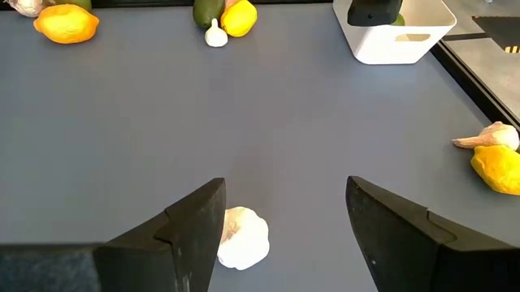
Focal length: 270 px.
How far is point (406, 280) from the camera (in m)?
0.07
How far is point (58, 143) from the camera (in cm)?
31.6
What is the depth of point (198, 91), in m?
0.38
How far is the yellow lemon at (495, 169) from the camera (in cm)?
33.5
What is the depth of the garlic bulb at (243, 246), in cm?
25.2
